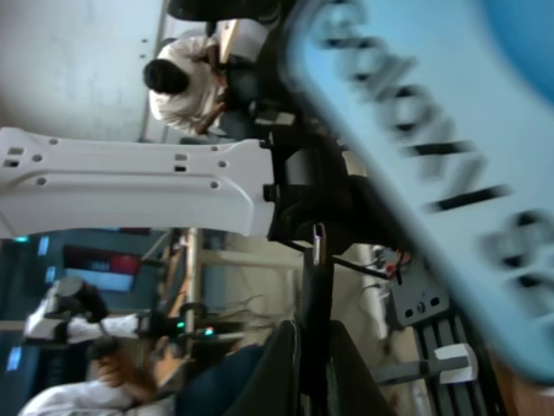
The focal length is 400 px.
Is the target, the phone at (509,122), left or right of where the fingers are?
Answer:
right
